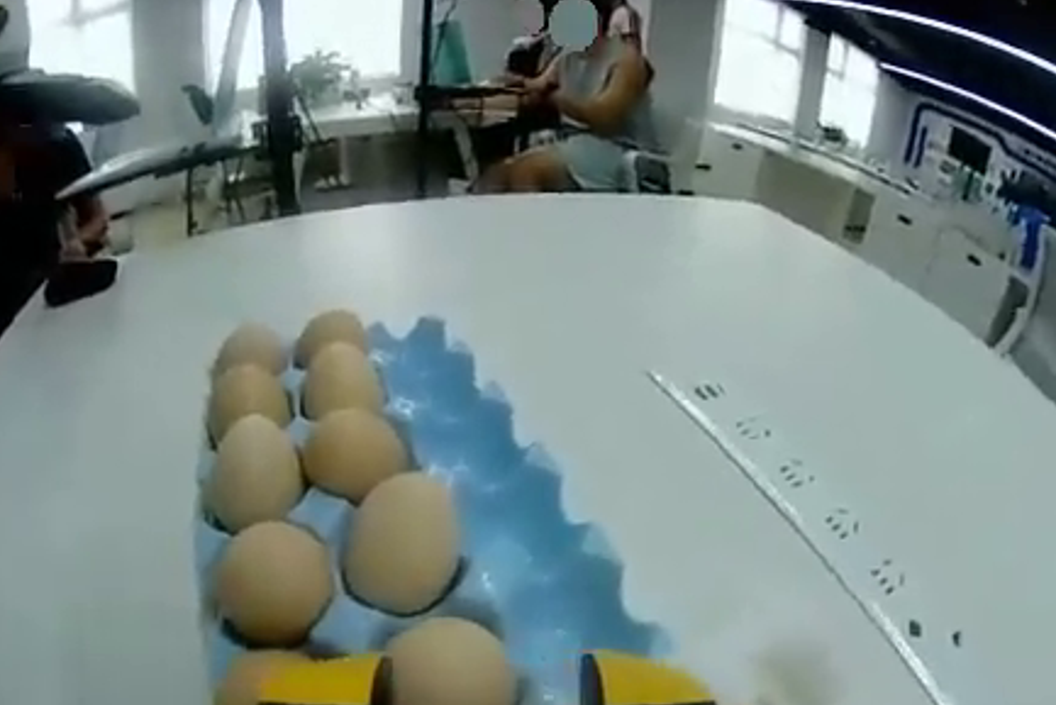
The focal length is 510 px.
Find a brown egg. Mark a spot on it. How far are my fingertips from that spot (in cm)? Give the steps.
Where the fingertips would meet: at (530, 624), depth ≈ 12.8 cm
Brown egg: at (401, 552), depth ≈ 15.9 cm
Forward = object depth - fingertip depth = 15.9 - 12.8 = 3.1 cm
Right of the fingertips ≈ -3.9 cm
Down from the fingertips ≈ -1.1 cm
Total distance = sqrt(forward^2 + right^2 + down^2) = sqrt(3.1^2 + (-3.9)^2 + (-1.1)^2) = 5.1 cm
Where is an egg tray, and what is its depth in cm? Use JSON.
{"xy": [537, 576], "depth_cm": 18.2}
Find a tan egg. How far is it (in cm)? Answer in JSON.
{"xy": [457, 686], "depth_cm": 12.5}
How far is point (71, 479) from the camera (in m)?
0.228
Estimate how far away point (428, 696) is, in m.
0.122
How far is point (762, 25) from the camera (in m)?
3.720
